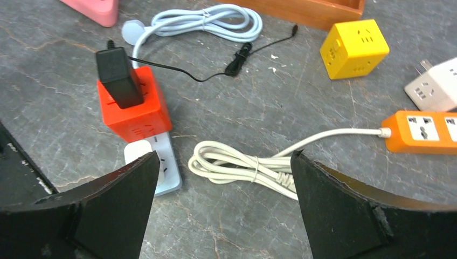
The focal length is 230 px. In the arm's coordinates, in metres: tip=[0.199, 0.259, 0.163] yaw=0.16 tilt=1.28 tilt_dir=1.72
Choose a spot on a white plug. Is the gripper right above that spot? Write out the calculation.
White plug: pixel (430, 91)
Where the gripper would land: (224, 191)
Gap right in the image ≈ 0.279 m
Gap up in the image ≈ 0.125 m
Image right, in the arm's axes = (cos(yaw), sin(yaw)) = (cos(0.16), sin(0.16)) = (0.987, 0.159)
Image up, in the arm's axes = (-sin(yaw), cos(yaw)) = (-0.159, 0.987)
Move = gap right · image right + gap up · image up = 0.279 · (0.987, 0.159) + 0.125 · (-0.159, 0.987) = (0.255, 0.168) m
Goal = tip + move = (0.199, 0.259) + (0.255, 0.168) = (0.454, 0.427) m
Length of the move = √(0.255² + 0.168²) = 0.305 m
Lined up (within 0.02 m)? 0.305 ≥ 0.02, so no
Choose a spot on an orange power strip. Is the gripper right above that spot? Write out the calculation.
Orange power strip: pixel (424, 129)
Where the gripper would land: (224, 191)
Gap right in the image ≈ 0.257 m
Gap up in the image ≈ 0.072 m
Image right, in the arm's axes = (cos(yaw), sin(yaw)) = (cos(0.16), sin(0.16)) = (0.987, 0.159)
Image up, in the arm's axes = (-sin(yaw), cos(yaw)) = (-0.159, 0.987)
Move = gap right · image right + gap up · image up = 0.257 · (0.987, 0.159) + 0.072 · (-0.159, 0.987) = (0.242, 0.112) m
Goal = tip + move = (0.199, 0.259) + (0.242, 0.112) = (0.441, 0.371) m
Length of the move = √(0.242² + 0.112²) = 0.267 m
Lined up (within 0.02 m)? 0.267 ≥ 0.02, so no
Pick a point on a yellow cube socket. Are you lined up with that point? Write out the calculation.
Yellow cube socket: pixel (354, 48)
Where the gripper would land: (224, 191)
Gap right in the image ≈ 0.173 m
Gap up in the image ≈ 0.175 m
Image right, in the arm's axes = (cos(yaw), sin(yaw)) = (cos(0.16), sin(0.16)) = (0.987, 0.159)
Image up, in the arm's axes = (-sin(yaw), cos(yaw)) = (-0.159, 0.987)
Move = gap right · image right + gap up · image up = 0.173 · (0.987, 0.159) + 0.175 · (-0.159, 0.987) = (0.143, 0.200) m
Goal = tip + move = (0.199, 0.259) + (0.143, 0.200) = (0.342, 0.459) m
Length of the move = √(0.143² + 0.200²) = 0.246 m
Lined up (within 0.02 m)? 0.246 ≥ 0.02, so no
